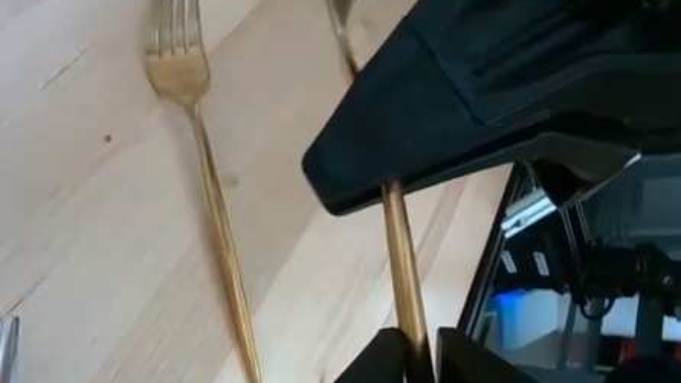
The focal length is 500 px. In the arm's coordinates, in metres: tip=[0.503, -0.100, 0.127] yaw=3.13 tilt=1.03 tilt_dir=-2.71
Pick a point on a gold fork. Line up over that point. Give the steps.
Gold fork: at (177, 70)
Spot straight below the gripper: (109, 319)
Gap right in the image: about 0.018 m
Gap up in the image: about 0.095 m
Image right, in the arm's axes = (cos(yaw), sin(yaw)) = (cos(3.13), sin(3.13)) = (-1.000, 0.012)
Image up, in the arm's axes = (-sin(yaw), cos(yaw)) = (-0.012, -1.000)
Move = gap right * image right + gap up * image up = 0.018 * (-1.000, 0.012) + 0.095 * (-0.012, -1.000) = (-0.019, -0.095) m
New position = tip + move = (0.503, -0.100) + (-0.019, -0.095) = (0.484, -0.195) m
Distance to move = sqrt((-0.019)^2 + (-0.095)^2) = 0.097 m
Already lined up (within 0.02 m)? 0.097 >= 0.02, so no
